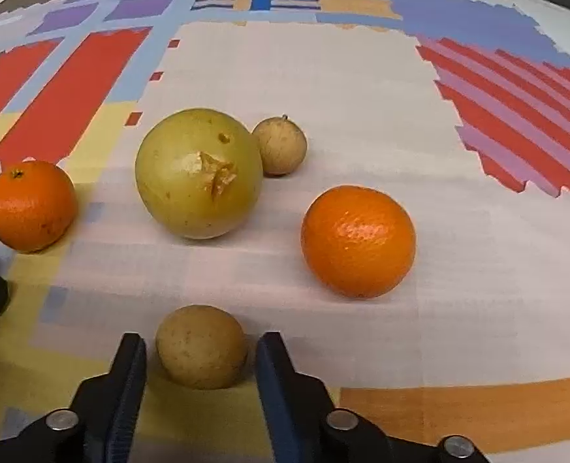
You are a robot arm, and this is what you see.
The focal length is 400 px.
[request] Tell me the distance between the camera and the spot at pixel 514,134.
[reply] From where the picture was taken, the spot at pixel 514,134 is about 8.5 inches away.
[request] Pick the farther one: the spot at pixel 106,76 or the large pear @ 198,172.
[reply] Out of the spot at pixel 106,76 and the large pear @ 198,172, the one further from the camera is the spot at pixel 106,76.
[request] which is deeper the spot at pixel 214,77 or the spot at pixel 540,196
[reply] Depth comparison of the spot at pixel 214,77 and the spot at pixel 540,196: the farther is the spot at pixel 214,77.
[request] How far into the scene is the spot at pixel 264,194, counting from the camera?
[reply] Measured from the camera, the spot at pixel 264,194 is 6.9 inches away.
[request] What's the straight distance from the spot at pixel 106,76 over to the spot at pixel 335,267?
[reply] The distance of the spot at pixel 106,76 from the spot at pixel 335,267 is about 8.5 inches.
[request] What's the distance to the spot at pixel 335,267 from the camera position?
[reply] The camera sees the spot at pixel 335,267 at a depth of 5.0 inches.
[request] What's the distance to the spot at pixel 386,230 from the camera position?
[reply] The distance from the camera to the spot at pixel 386,230 comes out to 4.8 inches.
